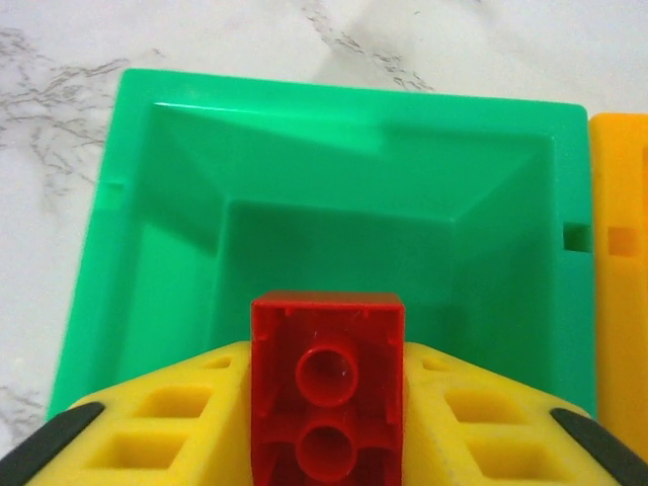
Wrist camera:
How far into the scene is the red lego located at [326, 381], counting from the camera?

It's about 3.2 inches away.

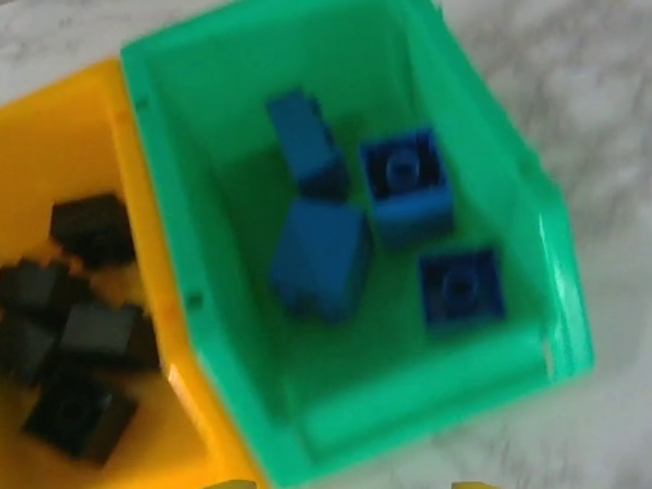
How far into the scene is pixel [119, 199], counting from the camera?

It's about 11.1 inches away.

